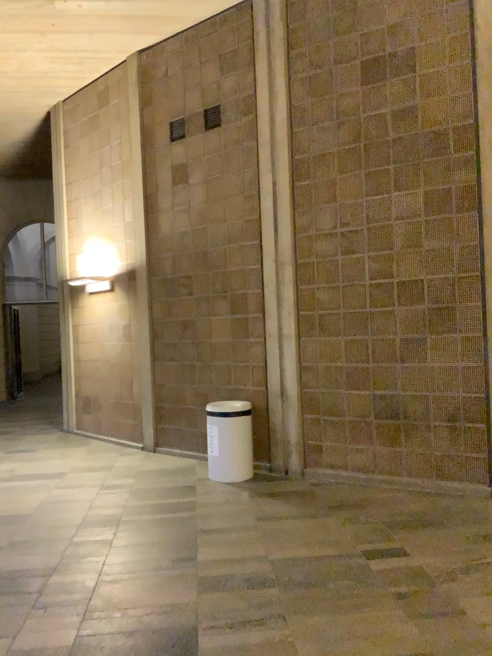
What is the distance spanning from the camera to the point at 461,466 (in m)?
4.63

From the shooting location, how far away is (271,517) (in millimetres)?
4164

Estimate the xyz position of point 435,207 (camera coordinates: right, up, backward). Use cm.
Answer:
(163, 97, -468)

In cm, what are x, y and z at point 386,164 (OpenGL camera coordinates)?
(127, 141, -491)

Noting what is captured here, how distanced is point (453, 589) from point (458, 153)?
132 inches

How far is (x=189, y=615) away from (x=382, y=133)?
13.6ft

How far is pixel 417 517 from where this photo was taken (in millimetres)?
4070

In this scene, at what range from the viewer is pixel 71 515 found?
436 cm

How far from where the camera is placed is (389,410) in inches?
194

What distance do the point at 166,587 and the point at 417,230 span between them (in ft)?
11.3

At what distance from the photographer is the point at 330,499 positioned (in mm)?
4551

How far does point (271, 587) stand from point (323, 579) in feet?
1.00

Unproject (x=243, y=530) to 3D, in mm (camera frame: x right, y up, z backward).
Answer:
(-11, -1505, -3928)

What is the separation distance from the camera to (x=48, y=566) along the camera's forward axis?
3.43m

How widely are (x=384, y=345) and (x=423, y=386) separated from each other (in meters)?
0.49

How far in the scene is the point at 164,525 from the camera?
4082 mm

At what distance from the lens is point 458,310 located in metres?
4.60
